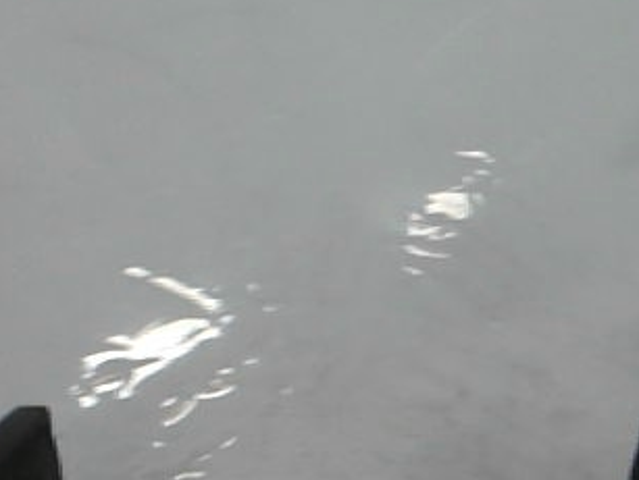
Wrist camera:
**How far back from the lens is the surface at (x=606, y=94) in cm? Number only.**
27.4

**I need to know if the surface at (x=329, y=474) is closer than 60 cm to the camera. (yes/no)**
Yes

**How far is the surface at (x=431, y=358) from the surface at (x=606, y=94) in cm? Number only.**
9.0

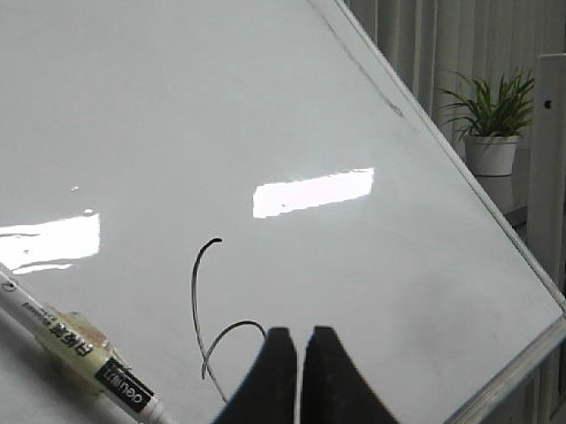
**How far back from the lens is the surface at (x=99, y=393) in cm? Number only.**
29.5

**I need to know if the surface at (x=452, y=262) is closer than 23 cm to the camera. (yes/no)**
No

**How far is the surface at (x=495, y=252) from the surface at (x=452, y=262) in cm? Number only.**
9.7

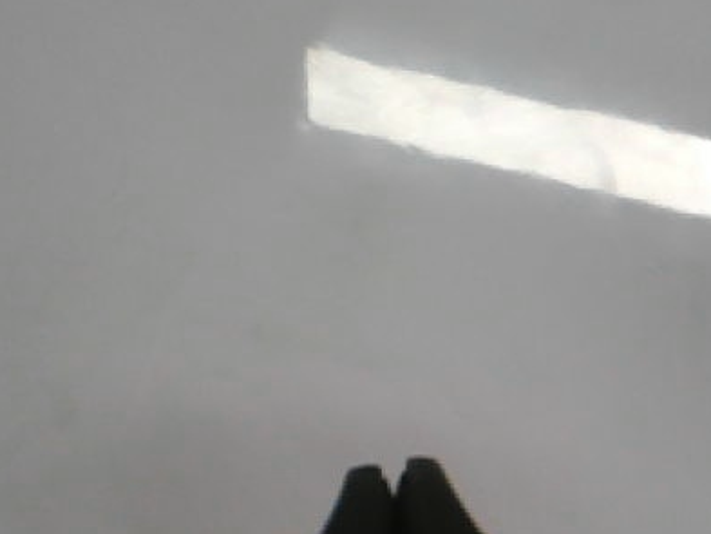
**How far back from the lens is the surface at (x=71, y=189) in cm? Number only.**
21.5

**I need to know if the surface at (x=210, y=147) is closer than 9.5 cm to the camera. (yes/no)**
No

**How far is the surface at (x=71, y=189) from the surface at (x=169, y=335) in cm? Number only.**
4.3

